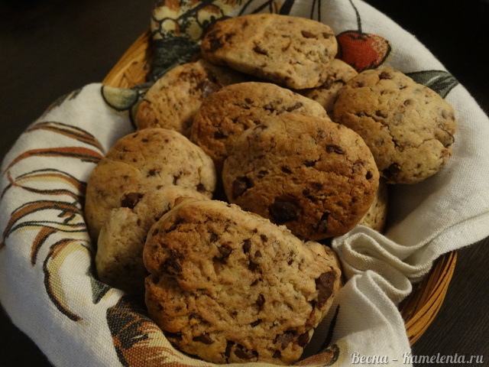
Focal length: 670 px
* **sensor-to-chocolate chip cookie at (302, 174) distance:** 31 centimeters
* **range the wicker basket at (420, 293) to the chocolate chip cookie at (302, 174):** 8 centimeters
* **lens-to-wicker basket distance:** 32 centimeters
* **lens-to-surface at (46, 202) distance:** 34 centimeters
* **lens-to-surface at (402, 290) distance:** 31 centimeters
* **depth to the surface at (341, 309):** 30 centimeters
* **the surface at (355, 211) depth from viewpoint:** 32 centimeters
